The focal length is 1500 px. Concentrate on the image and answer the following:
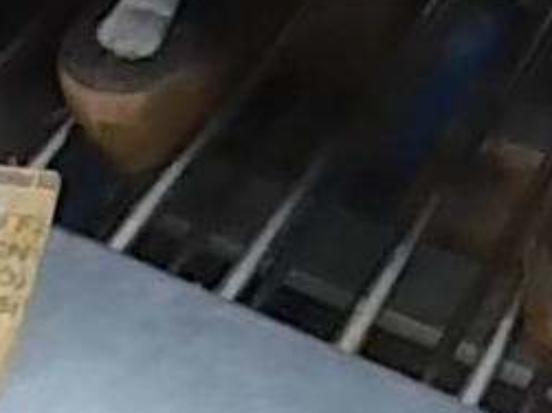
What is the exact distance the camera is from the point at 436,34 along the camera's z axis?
1.409m

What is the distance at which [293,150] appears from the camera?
1.333m

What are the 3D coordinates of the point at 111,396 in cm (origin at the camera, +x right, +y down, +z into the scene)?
(-7.0, 8.1, 64.0)

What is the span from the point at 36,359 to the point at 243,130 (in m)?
0.673

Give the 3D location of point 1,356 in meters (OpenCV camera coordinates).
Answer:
(-0.120, 0.066, 0.654)

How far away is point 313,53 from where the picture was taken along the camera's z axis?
1347mm

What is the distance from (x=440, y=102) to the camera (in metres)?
1.415

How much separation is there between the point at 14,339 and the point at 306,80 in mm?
723

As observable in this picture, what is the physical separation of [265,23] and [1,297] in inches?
9.59

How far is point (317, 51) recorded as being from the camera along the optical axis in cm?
135.0

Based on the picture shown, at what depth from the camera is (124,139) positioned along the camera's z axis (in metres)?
0.763

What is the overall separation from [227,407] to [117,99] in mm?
194

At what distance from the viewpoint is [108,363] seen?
0.649 meters

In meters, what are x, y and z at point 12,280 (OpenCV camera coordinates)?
(-0.120, 0.033, 0.681)

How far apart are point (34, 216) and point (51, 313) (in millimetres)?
60

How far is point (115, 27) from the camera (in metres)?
0.775

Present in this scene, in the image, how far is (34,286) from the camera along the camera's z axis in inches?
26.82
